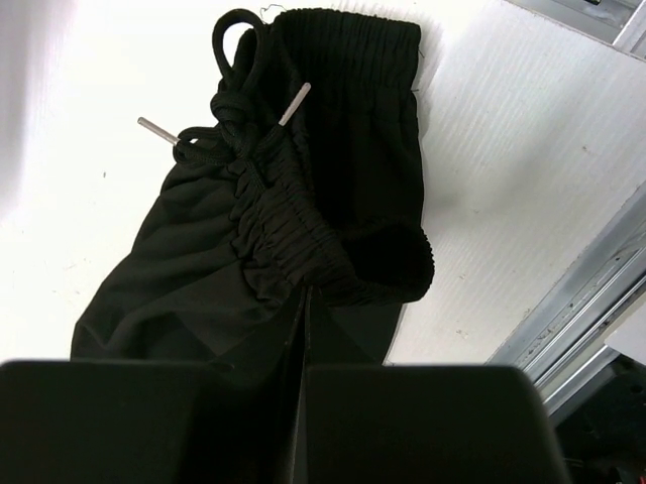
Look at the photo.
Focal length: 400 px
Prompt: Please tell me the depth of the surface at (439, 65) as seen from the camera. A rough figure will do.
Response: 20 centimetres

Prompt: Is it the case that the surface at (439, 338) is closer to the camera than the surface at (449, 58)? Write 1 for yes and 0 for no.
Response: 0

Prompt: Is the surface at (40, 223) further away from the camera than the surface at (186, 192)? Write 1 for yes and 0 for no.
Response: 1

